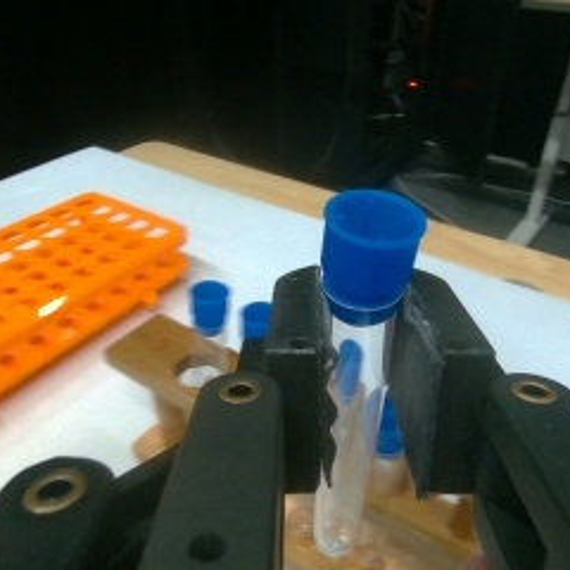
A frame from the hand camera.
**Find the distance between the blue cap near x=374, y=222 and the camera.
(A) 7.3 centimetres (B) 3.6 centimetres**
A

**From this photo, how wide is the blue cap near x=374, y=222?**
1.3 centimetres

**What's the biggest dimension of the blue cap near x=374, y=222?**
1.9 centimetres

